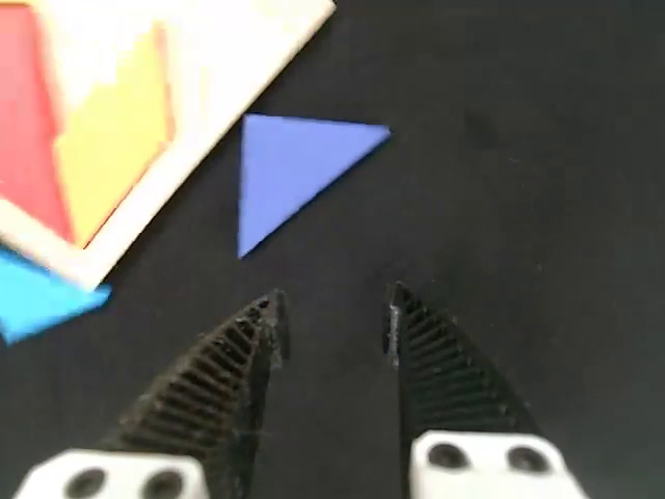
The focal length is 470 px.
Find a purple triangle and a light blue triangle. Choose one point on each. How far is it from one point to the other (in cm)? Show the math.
Purple triangle: at (296, 172), depth ≈ 17.1 cm
Light blue triangle: at (42, 296), depth ≈ 16.9 cm
Offset in the image plane ≈ 10.1 cm
Depth offset = 17.1 - 16.9 = 0.2 cm
Distance = sqrt(offset in the image plane^2 + depth offset^2) = sqrt(10.1^2 + 0.2^2) = 10.1 cm
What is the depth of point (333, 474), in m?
0.222
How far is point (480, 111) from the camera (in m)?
0.177
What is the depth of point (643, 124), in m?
0.192
